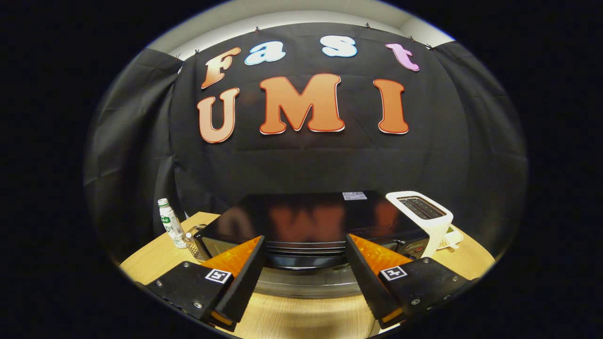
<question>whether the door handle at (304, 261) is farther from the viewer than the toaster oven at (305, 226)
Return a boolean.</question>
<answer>false</answer>
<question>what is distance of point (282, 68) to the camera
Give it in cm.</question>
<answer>52.1 cm</answer>
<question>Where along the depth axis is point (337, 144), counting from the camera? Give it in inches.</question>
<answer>22.3 in</answer>
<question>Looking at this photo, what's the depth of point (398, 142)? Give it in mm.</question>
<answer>539 mm</answer>
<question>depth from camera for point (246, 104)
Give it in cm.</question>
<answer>56.6 cm</answer>
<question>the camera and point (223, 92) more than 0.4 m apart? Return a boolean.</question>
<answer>true</answer>
